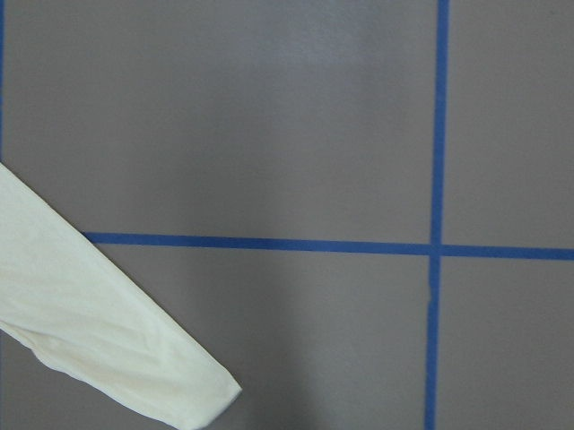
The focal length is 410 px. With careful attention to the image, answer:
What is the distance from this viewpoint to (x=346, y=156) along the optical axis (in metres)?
0.36

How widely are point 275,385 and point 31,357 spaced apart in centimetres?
22.8

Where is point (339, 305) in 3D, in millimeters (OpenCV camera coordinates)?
(45, 80, 365)

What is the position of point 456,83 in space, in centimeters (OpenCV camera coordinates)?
(14.4, -11.1, 35.3)

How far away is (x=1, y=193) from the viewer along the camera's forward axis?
14.89 inches

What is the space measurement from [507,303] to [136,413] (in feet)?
1.13

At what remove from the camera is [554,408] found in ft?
1.17

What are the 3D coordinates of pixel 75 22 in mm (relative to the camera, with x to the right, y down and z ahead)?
(-190, -172, 371)

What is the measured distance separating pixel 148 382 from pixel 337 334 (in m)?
0.18

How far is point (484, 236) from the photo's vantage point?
0.36 meters

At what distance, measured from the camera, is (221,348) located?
37.2cm

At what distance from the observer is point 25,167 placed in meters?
0.38

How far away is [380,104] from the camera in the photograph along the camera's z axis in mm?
357

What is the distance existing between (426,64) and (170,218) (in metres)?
0.26

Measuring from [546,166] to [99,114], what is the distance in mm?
392

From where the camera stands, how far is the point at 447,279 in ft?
1.18

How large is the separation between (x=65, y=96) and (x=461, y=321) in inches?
15.91

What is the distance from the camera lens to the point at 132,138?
14.59 inches

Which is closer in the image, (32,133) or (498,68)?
(498,68)
